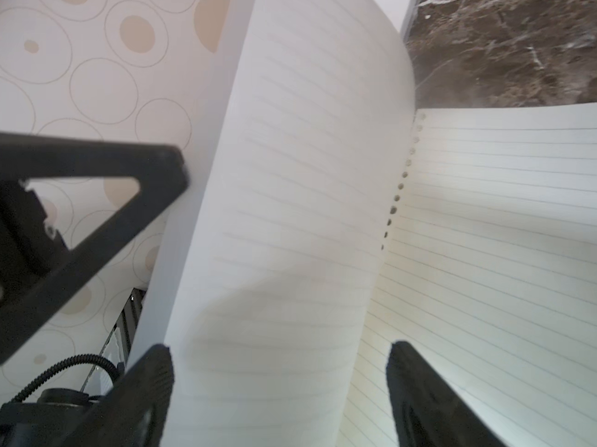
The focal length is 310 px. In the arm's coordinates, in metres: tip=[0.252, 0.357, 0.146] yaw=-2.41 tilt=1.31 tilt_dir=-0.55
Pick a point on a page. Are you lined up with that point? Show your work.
Page: at (549, 284)
Where the gripper would land if it went straight down: (466, 407)
Error right in the image ≈ 0.060 m
Error up in the image ≈ 0.044 m
Image right, in the arm's axes = (cos(yaw), sin(yaw)) = (cos(-2.41), sin(-2.41)) = (-0.744, -0.668)
Image up, in the arm's axes = (-sin(yaw), cos(yaw)) = (0.668, -0.744)
Move = error right × image right + error up × image up = 0.060 × (-0.744, -0.668) + 0.044 × (0.668, -0.744) = (-0.015, -0.073) m
Goal = tip + move = (0.252, 0.357) + (-0.015, -0.073) = (0.237, 0.284) m
Distance to move = √((-0.015)² + (-0.073)²) = 0.075 m
Lined up (within 0.02 m)? 0.075 ≥ 0.02, so no
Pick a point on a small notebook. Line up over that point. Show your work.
Small notebook: at (513, 238)
Where the gripper would land if it went straight down: (466, 407)
Error right in the image ≈ 0.055 m
Error up in the image ≈ 0.072 m
Image right, in the arm's axes = (cos(yaw), sin(yaw)) = (cos(-2.41), sin(-2.41)) = (-0.744, -0.668)
Image up, in the arm's axes = (-sin(yaw), cos(yaw)) = (0.668, -0.744)
Move = error right × image right + error up × image up = 0.055 × (-0.744, -0.668) + 0.072 × (0.668, -0.744) = (0.007, -0.090) m
Goal = tip + move = (0.252, 0.357) + (0.007, -0.090) = (0.259, 0.267) m
Distance to move = √(0.007² + (-0.090)²) = 0.090 m
Lined up to begin with (within 0.02 m)? 0.090 ≥ 0.02, so no
